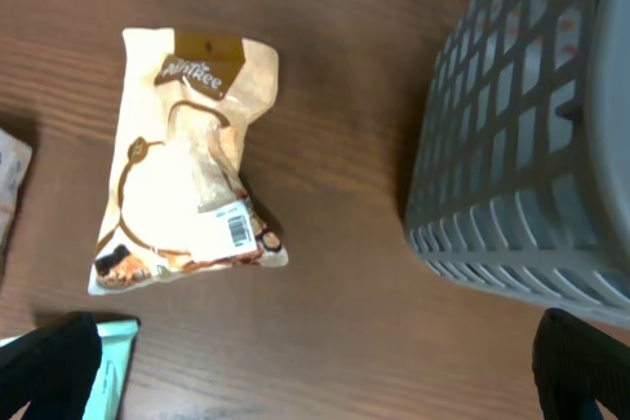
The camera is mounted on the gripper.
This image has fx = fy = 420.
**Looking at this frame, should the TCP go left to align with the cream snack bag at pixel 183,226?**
yes

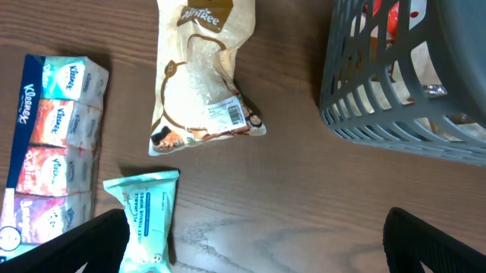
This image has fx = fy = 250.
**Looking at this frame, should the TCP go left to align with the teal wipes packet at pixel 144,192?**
yes

